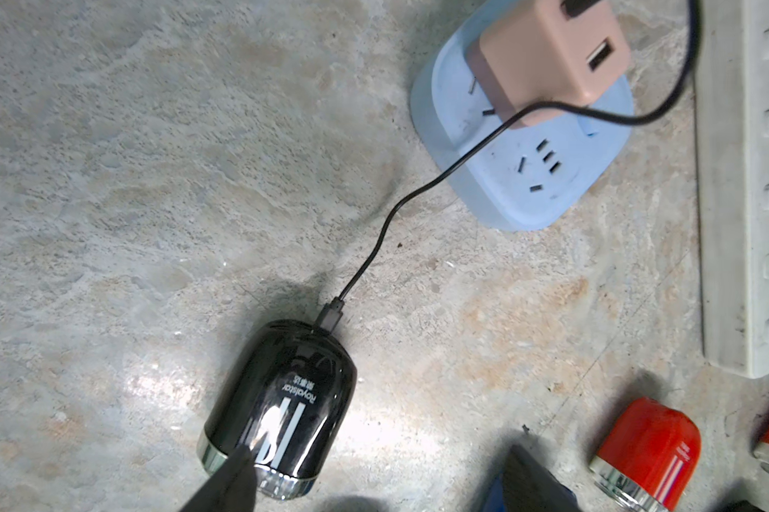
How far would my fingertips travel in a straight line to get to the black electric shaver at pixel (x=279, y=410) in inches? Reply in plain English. I estimate 2.6 inches.
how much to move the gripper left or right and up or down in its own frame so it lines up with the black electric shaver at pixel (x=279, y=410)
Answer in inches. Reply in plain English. Move 1.6 inches left and 1.2 inches down.
